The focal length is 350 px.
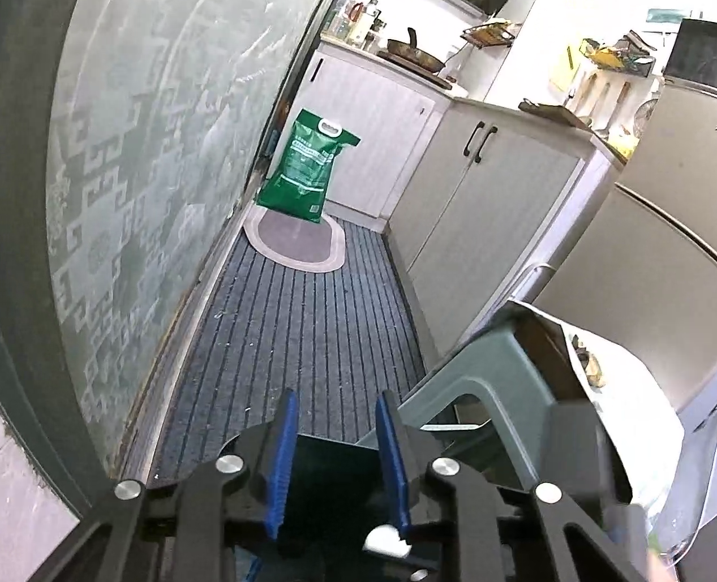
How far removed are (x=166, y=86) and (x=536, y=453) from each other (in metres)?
0.41

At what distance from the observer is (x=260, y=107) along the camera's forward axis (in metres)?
0.64

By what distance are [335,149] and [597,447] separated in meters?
1.38

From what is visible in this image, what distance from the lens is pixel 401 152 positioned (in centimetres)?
138.7

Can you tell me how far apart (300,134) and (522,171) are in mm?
849

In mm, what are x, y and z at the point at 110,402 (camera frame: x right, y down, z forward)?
(-235, 103, 255)

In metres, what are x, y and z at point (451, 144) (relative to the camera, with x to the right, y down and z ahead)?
(0.346, -0.539, 1.166)

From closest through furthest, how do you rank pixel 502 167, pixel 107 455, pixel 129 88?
pixel 129 88
pixel 107 455
pixel 502 167

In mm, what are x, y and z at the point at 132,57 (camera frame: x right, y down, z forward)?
(-114, -126, 121)

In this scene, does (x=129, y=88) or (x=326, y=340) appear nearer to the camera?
(x=129, y=88)

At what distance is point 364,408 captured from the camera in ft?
2.40

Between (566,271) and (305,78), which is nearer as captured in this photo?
(566,271)

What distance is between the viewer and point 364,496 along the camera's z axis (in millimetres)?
355

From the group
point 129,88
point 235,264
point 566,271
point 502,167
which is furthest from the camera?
point 235,264

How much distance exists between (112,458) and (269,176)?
1287mm

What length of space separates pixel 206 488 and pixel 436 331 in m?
0.91

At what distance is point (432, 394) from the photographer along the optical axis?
0.38 meters

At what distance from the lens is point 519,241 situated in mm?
715

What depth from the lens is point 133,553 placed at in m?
0.04

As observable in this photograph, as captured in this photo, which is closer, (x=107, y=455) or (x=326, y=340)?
(x=107, y=455)

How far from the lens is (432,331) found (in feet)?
3.15

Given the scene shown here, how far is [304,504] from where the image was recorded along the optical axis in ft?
1.19

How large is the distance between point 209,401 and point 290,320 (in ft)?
1.08
